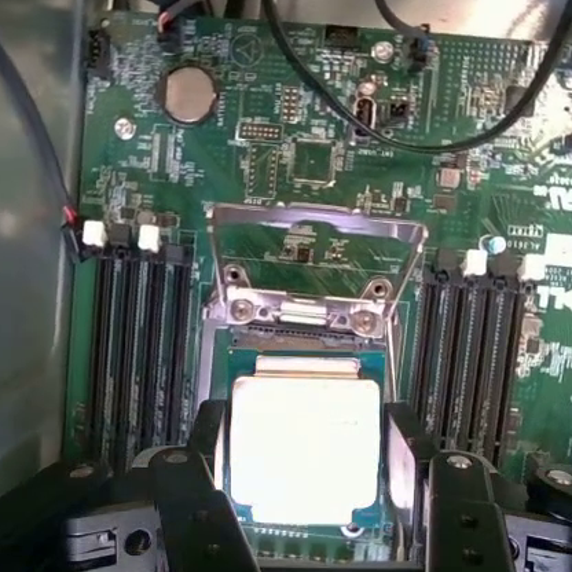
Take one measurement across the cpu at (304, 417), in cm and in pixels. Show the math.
Actual span: about 4.4 cm
Opposite edges: (304, 356), (304, 525)
Apparent span = 525 - 356 = 169 px
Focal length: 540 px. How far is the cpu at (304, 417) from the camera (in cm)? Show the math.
Distance from the camera = focal length * actual span / apparent span = 540 * 4.4 / 169 = 14.1 cm
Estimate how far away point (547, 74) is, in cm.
18.6
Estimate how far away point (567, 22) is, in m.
0.181
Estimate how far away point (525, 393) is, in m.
0.209
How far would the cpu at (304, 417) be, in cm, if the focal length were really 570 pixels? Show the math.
Distance from the camera = focal length * actual span / apparent span = 570 * 4.4 / 169 = 14.8 cm
